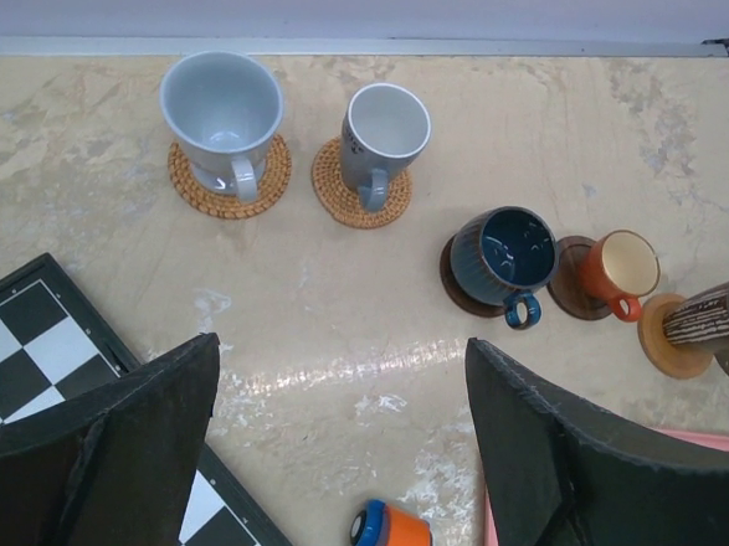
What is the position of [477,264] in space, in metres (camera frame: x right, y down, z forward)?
(0.094, -0.007, 0.402)

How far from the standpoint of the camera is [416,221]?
18.56 inches

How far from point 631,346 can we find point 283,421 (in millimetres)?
355

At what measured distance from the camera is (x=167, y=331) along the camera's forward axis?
0.39m

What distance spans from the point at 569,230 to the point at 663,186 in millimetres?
156

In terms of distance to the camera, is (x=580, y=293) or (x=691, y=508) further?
(x=580, y=293)

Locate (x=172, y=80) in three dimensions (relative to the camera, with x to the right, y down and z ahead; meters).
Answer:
(-0.137, -0.137, 0.342)

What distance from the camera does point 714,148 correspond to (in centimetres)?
60.5

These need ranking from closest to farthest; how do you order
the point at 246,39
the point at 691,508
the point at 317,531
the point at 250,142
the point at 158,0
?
the point at 691,508 → the point at 317,531 → the point at 250,142 → the point at 158,0 → the point at 246,39

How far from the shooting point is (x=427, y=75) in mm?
528

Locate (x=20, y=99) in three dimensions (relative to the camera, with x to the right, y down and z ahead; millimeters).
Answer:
(-296, -149, 413)

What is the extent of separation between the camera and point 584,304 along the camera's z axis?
18.97 inches

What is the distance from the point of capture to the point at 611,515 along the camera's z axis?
62 mm

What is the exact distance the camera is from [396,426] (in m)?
0.41

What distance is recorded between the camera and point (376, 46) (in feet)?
1.75

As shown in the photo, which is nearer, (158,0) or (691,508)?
(691,508)

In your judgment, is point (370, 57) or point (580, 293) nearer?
point (580, 293)

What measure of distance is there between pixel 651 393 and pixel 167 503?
50.2 cm

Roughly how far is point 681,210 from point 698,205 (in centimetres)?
3.0

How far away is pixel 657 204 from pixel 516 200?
0.19 meters

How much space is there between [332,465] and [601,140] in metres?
0.47

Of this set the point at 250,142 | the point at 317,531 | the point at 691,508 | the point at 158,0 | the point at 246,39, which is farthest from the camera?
the point at 246,39

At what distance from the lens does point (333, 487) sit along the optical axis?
1.260 ft
